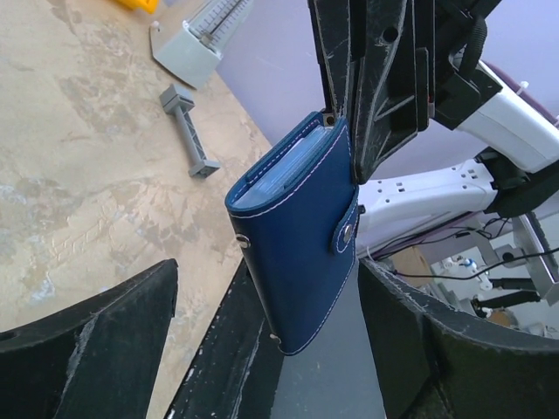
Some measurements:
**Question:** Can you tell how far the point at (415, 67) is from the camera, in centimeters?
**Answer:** Around 20.0 centimeters.

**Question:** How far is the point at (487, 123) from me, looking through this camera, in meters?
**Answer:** Around 0.359 meters.

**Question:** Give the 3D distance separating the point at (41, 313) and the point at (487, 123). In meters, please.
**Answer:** Around 0.442 meters.

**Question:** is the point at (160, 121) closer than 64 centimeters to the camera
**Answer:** Yes.

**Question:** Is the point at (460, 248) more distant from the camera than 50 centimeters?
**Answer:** Yes.

